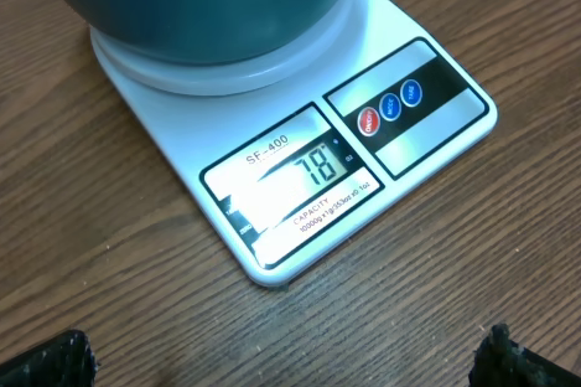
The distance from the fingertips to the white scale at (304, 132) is 122 mm.
